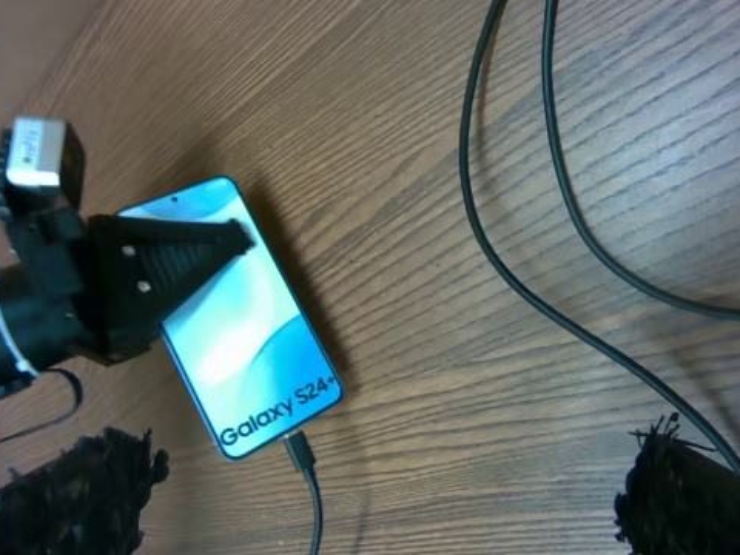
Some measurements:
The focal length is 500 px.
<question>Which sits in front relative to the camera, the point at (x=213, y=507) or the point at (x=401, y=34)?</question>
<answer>Going with the point at (x=401, y=34).</answer>
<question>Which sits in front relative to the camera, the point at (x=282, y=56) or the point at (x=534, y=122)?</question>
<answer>Going with the point at (x=534, y=122).</answer>
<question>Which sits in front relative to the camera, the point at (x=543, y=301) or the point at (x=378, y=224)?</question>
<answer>Going with the point at (x=543, y=301).</answer>
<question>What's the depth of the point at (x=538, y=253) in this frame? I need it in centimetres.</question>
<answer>Close to 25.1 cm.</answer>
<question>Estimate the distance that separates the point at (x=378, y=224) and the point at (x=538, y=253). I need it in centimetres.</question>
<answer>Best guess: 9.6 cm.</answer>
